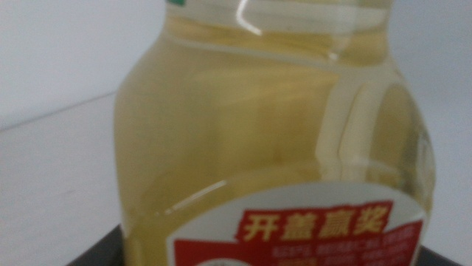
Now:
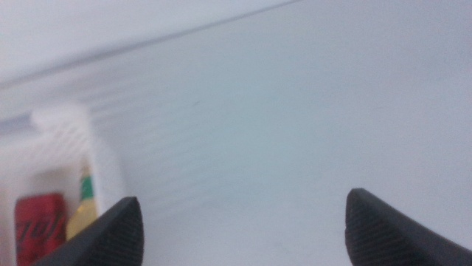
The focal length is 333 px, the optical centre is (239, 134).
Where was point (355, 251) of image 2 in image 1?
on the gripper
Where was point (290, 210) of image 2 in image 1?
out of view
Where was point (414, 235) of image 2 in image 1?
on the gripper
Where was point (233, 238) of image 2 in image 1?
out of view
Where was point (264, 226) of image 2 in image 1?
out of view
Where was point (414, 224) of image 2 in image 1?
on the gripper
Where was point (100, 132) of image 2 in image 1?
out of view
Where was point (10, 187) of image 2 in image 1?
out of view
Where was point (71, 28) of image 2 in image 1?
out of view
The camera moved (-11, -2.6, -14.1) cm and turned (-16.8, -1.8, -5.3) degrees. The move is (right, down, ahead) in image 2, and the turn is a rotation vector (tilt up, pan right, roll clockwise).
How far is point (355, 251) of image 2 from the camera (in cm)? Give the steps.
In image 1: it moves with the camera, so can't triangulate
Depth by eye ≈ 11.2 cm
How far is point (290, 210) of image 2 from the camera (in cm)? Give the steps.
In image 1: out of view, so can't triangulate
Depth by eye ≈ 46.0 cm
